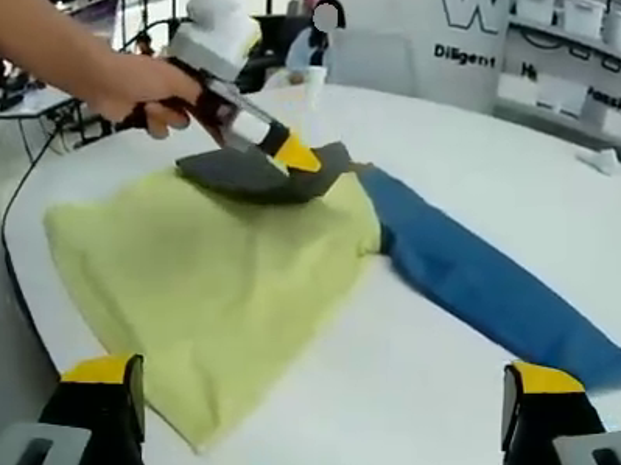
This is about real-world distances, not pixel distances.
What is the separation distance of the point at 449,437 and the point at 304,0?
9.562 feet

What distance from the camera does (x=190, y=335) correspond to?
0.228 meters

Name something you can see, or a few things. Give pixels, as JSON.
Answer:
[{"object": "black sleeve", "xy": [256, 170]}]

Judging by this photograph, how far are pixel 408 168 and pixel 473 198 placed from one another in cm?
12.2

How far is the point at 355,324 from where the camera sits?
0.822 ft

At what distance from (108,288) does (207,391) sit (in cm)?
14.7

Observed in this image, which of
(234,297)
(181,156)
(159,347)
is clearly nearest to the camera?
(159,347)

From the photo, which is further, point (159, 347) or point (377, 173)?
point (377, 173)

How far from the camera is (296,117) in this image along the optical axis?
2.465 ft

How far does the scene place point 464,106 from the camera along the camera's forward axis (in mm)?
2332

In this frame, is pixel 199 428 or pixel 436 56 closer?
pixel 199 428

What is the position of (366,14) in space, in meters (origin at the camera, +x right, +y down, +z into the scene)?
(0.453, -1.773, 2.232)

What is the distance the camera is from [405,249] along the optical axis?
0.310 meters

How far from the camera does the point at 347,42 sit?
1238mm

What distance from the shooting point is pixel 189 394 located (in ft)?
0.605

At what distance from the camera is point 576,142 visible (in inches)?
73.83

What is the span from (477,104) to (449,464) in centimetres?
272.6

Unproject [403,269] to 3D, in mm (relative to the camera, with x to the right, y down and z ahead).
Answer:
(87, 35, 297)
